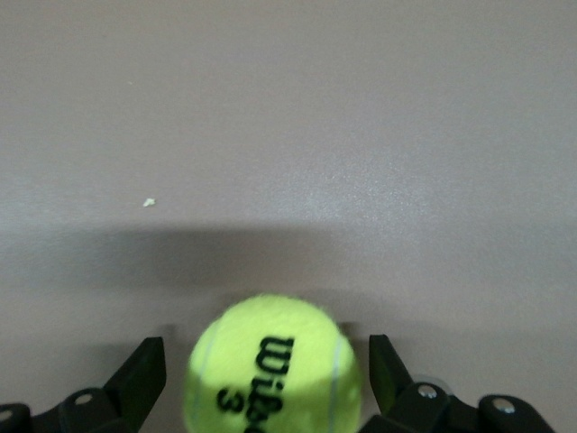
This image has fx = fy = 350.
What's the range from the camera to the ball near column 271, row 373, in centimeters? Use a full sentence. In camera coordinates, the ball near column 271, row 373 has a depth of 12.3 centimeters.
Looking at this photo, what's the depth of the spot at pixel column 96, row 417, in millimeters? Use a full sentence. The z-distance from the camera to the spot at pixel column 96, row 417 is 96 millimeters.
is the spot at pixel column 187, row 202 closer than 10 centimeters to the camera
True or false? false
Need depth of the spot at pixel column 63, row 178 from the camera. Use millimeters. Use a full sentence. From the viewpoint of this photo, the spot at pixel column 63, row 178 is 172 millimeters away.
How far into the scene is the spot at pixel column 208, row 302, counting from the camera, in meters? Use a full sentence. In camera coordinates, the spot at pixel column 208, row 302 has a depth of 0.171 meters.
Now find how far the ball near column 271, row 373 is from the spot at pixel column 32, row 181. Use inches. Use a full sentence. Measured in 3D, the distance from the spot at pixel column 32, row 181 to the ball near column 271, row 373 is 5.9 inches.
